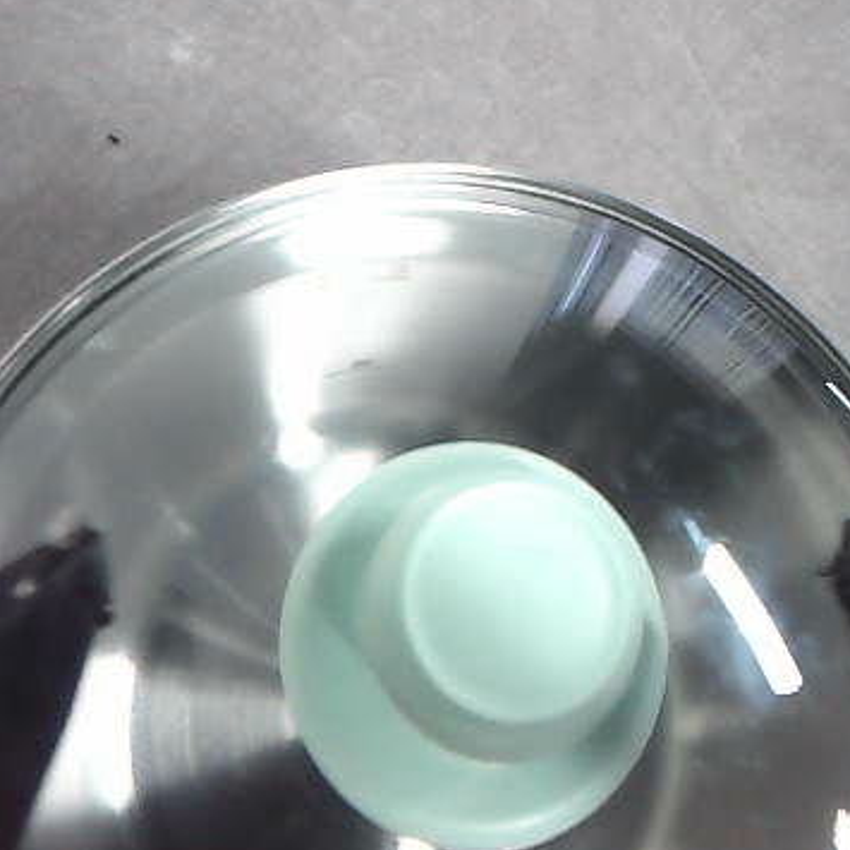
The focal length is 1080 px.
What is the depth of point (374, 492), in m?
0.140
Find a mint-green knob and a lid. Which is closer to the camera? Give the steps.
Mint-green knob: at (475, 626), depth ≈ 11.9 cm
Lid: at (652, 436), depth ≈ 18.7 cm
Depths: 11.9 < 18.7
Closer: mint-green knob
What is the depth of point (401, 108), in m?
0.361
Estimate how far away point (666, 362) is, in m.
0.190
